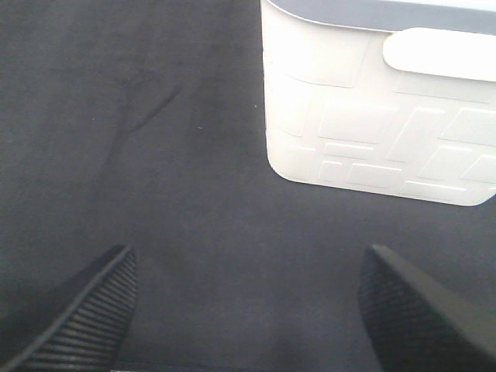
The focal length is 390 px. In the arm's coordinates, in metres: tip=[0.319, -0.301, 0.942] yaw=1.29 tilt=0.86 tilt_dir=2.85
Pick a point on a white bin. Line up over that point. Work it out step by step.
White bin: pixel (380, 116)
Going straight down, the gripper lands at: (236, 339)
Gap right in the picture ≈ 0.095 m
Gap up in the picture ≈ 0.130 m
Picture right, in the arm's axes = (cos(yaw), sin(yaw)) = (cos(1.29), sin(1.29)) = (0.277, 0.961)
Picture up, in the arm's axes = (-sin(yaw), cos(yaw)) = (-0.961, 0.277)
Move = gap right × picture right + gap up × picture up = 0.095 × (0.277, 0.961) + 0.130 × (-0.961, 0.277) = (-0.099, 0.127) m
Target = tip + move = (0.319, -0.301) + (-0.099, 0.127) = (0.220, -0.174) m
Distance to move = √((-0.099)² + 0.127²) = 0.161 m
Lined up before the move (within 0.02 m)? 0.161 ≥ 0.02, so no
